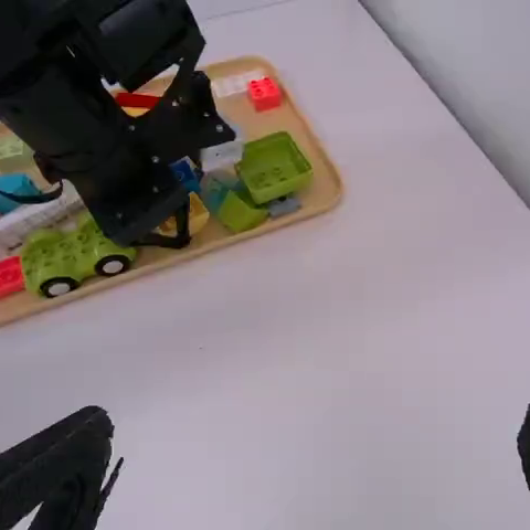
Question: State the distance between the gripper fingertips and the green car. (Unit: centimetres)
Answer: 36

